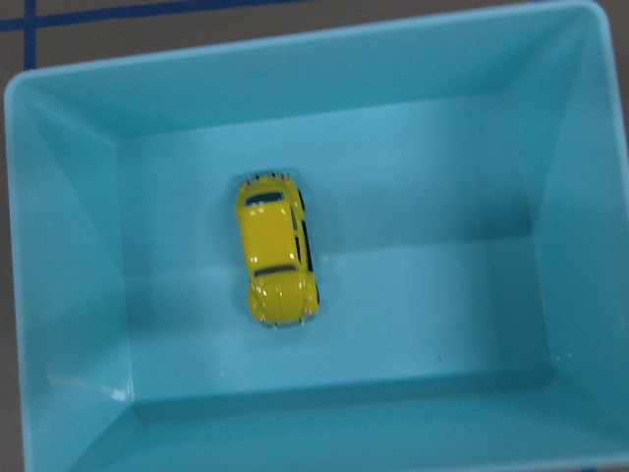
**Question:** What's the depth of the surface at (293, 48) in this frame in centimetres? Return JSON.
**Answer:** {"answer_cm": 25.3}

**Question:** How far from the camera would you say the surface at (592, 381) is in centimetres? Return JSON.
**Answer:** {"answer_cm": 27.6}

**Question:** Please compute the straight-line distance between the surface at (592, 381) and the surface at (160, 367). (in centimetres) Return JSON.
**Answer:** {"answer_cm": 29.2}

